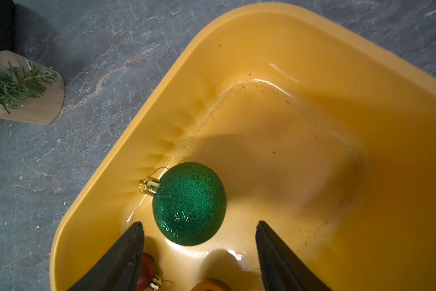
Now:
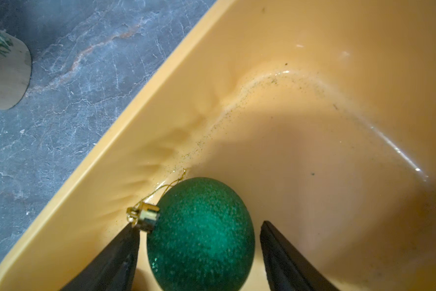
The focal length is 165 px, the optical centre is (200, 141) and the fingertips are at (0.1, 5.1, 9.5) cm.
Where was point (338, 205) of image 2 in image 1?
[294, 173]
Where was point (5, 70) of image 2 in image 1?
[48, 94]
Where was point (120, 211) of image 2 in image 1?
[136, 192]
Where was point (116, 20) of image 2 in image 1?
[127, 51]
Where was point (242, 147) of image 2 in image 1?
[223, 137]
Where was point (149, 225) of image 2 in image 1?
[153, 190]
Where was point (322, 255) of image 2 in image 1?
[284, 211]
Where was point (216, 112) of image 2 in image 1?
[203, 113]
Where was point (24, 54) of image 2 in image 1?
[59, 81]
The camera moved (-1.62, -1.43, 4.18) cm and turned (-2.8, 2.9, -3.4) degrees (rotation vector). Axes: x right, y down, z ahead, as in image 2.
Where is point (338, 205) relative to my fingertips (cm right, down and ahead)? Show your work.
Match in image 1: (294, 173)
Lens distortion: small
Corrected for the turn = (294, 173) rotated by (2.8, -2.9, 3.4) degrees = (281, 169)
Shift in x = 281 − 338 = -57 px
Pixels from centre = 281 − 200 = 81 px
Depth = (focal length × move right − pixels from centre × move ahead) ÷ shift = (165 × (-1.62) − 81 × 4.18) ÷ (-57) = (-267.3 − 338.58) ÷ (-57) = -605.88 ÷ (-57) = 10.6 cm
Right of the camera ≈ 8.9 cm
Down from the camera ≈ 3.9 cm
Offset = (right, down, depth) − fingertips = (8.9, 3.9, 10.6) − (0.1, 5.1, 9.5) = (8.8, -1.2, 1.1) cm
Between the fingers? no
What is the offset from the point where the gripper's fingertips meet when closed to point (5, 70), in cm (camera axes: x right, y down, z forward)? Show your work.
Match in image 1: (48, 94)
Lens distortion: small
Corrected for the turn = (48, 94) rotated by (2.8, -2.9, 3.4) degrees = (33, 73)
Shift in x = 33 − 5 = 28 px
Pixels from centre = 33 − 200 = -167 px
Depth = (focal length × move right − pixels from centre × move ahead) ÷ shift = (165 × (-1.62) − (-167) × 4.18) ÷ 28 = (-267.3 − (-698.06)) ÷ 28 = 430.76 ÷ 28 = 15.4 cm
Right of the camera ≈ -18.3 cm
Down from the camera ≈ -6.1 cm
Offset = (right, down, depth) − fingertips = (-18.3, -6.1, 15.4) − (0.1, 5.1, 9.5) = (-18.4, -11.2, 5.9) cm
Between the fingers? no
